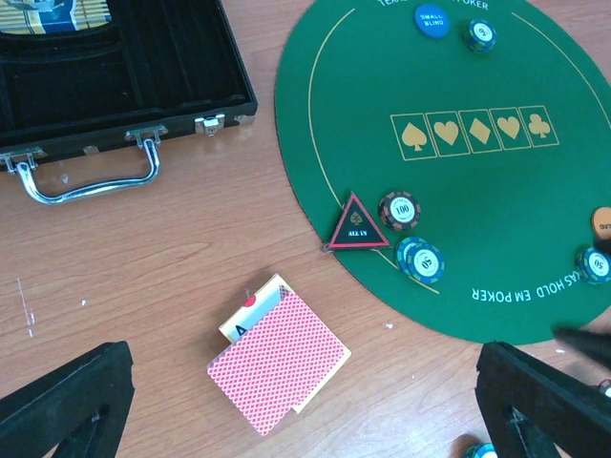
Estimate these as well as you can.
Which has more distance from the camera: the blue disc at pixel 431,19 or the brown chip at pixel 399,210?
the blue disc
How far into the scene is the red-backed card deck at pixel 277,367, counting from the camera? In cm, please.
approx. 28.5 centimetres
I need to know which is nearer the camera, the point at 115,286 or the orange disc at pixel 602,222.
the point at 115,286
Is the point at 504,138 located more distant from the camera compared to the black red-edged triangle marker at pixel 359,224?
yes
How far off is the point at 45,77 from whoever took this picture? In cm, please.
approx. 31.6 centimetres
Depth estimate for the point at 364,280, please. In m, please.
approx. 0.352 metres
